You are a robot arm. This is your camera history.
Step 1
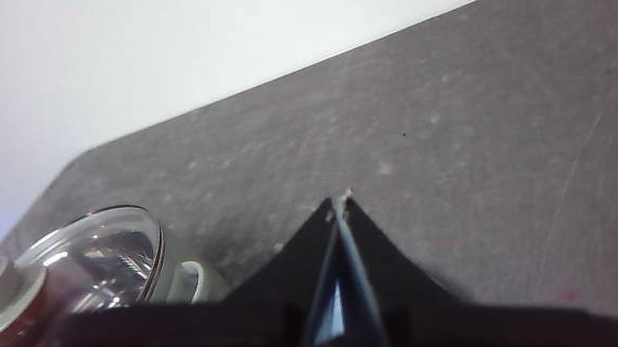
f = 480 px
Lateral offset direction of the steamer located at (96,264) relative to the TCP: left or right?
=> left
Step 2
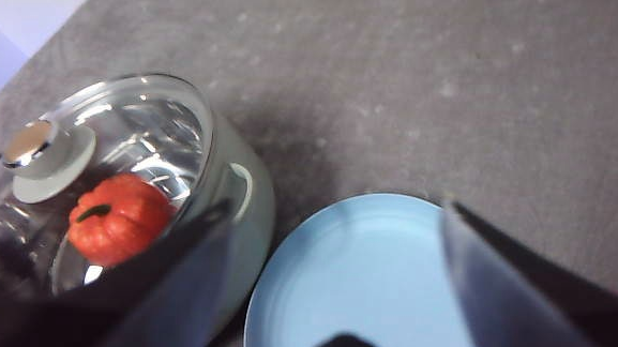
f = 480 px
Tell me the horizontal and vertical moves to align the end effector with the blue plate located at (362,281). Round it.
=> right 1 inch; down 8 inches
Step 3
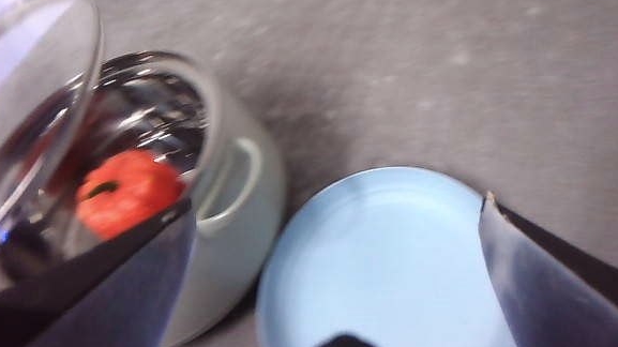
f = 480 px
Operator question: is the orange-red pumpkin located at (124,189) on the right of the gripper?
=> no
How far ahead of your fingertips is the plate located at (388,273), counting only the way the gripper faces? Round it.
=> 8 inches
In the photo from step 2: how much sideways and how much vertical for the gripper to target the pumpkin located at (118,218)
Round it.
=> left 7 inches; down 6 inches
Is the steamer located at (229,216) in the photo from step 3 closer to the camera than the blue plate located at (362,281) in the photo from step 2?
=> yes
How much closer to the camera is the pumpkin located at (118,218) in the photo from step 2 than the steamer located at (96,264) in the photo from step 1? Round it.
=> 3 inches
